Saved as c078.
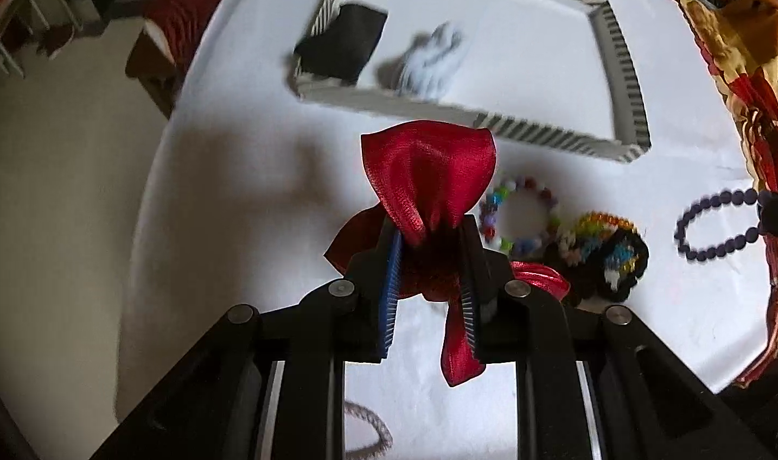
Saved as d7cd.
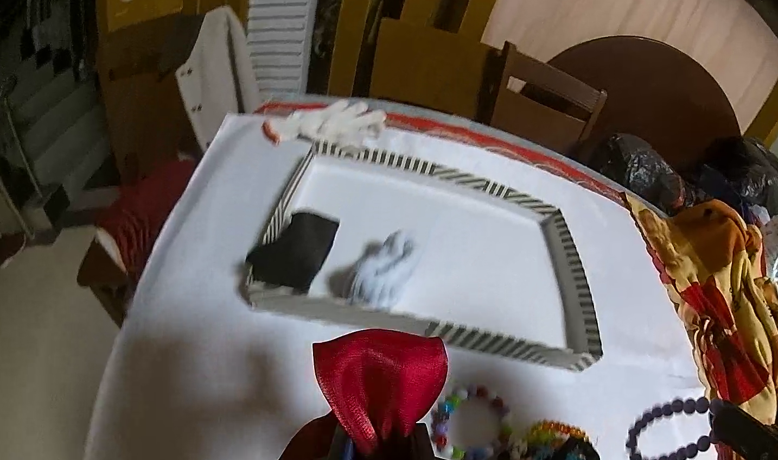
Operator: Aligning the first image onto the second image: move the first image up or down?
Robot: Down
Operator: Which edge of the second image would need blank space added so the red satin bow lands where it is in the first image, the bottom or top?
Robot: Bottom
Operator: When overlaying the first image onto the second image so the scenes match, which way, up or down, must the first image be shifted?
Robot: Down
